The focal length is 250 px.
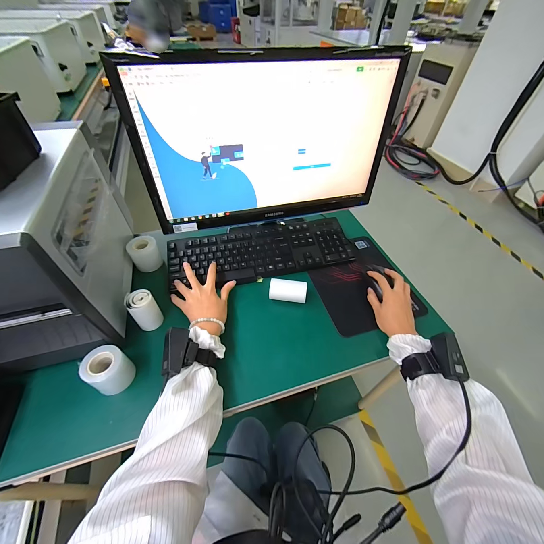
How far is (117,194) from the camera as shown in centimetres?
60.8

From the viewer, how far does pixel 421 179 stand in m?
2.191

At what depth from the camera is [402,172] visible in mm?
2271

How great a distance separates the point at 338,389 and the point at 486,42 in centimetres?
236.3

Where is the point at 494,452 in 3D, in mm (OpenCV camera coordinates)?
(274, 222, 311)

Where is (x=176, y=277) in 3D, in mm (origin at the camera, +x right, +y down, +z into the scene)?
(-212, 12, 562)

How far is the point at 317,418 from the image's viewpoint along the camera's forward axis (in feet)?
2.842

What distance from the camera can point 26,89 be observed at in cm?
92.0

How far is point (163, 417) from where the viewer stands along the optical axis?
335mm

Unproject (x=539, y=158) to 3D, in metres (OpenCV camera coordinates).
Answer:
(1.695, -0.719, 1.600)

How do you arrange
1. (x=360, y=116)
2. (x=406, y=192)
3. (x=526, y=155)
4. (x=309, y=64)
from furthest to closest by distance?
(x=406, y=192) > (x=526, y=155) > (x=360, y=116) > (x=309, y=64)

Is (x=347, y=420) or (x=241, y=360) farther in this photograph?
(x=347, y=420)

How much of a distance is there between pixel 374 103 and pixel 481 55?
2033mm

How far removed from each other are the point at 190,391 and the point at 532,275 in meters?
2.026

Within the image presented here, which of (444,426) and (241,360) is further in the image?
(241,360)

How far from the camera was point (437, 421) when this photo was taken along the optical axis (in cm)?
35.2

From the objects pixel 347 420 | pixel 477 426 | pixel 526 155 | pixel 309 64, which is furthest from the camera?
pixel 526 155

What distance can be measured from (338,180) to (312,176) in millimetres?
67

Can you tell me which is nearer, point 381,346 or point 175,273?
point 381,346

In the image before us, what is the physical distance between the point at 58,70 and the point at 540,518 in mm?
2089

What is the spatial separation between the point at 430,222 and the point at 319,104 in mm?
1982

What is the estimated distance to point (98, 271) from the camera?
434 mm

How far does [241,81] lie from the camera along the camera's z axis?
1.392 feet
